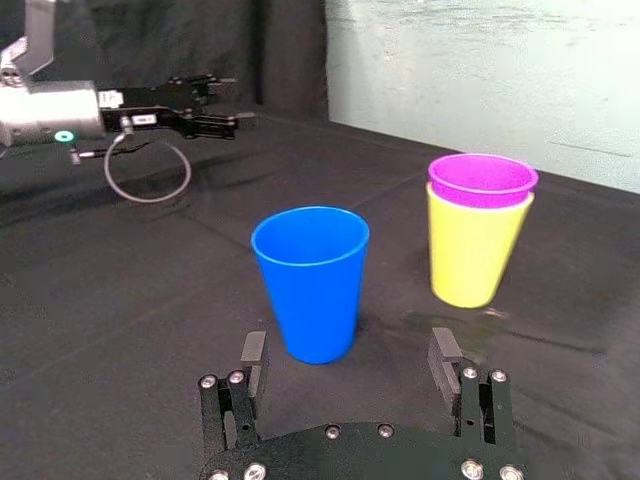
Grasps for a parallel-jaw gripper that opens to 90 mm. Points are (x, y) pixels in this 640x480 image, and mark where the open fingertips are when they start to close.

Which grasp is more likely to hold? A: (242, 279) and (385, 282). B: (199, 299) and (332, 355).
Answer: A

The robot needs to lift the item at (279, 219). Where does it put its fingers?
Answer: [[241, 283], [385, 270]]

